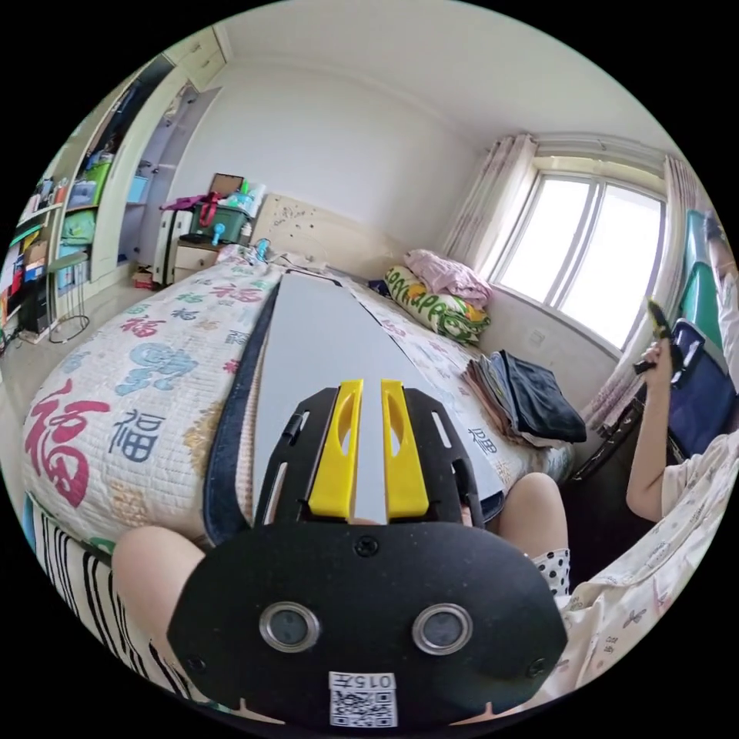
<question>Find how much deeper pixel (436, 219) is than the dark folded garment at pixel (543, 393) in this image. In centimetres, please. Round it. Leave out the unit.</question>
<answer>204</answer>
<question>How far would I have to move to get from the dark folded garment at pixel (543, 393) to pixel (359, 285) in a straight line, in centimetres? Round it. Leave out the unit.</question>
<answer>263</answer>
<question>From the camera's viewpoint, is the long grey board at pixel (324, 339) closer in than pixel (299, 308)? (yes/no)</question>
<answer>Yes.</answer>
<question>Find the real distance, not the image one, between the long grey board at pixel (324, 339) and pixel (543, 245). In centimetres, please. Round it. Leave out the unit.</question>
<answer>333</answer>
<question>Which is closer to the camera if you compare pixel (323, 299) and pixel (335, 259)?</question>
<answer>pixel (323, 299)</answer>
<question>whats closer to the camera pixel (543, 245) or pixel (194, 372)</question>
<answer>pixel (194, 372)</answer>
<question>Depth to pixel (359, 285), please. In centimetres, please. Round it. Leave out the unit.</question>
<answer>293</answer>
